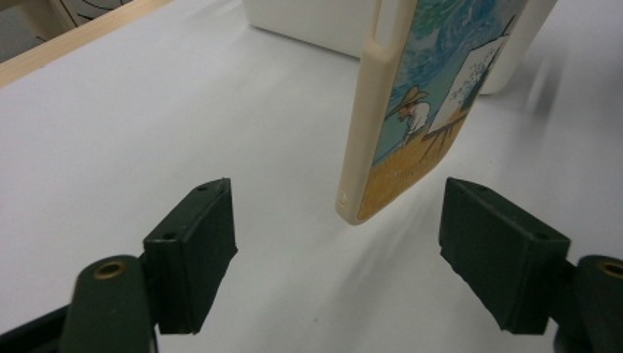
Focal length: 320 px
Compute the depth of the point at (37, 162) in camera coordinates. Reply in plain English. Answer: Looks like 23.5 centimeters.
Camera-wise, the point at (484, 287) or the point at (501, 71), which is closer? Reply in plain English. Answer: The point at (484, 287) is nearer the lens.
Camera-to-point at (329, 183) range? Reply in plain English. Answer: About 21.7 centimeters from the camera.
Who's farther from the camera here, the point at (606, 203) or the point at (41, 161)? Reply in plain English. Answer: Probably the point at (41, 161).
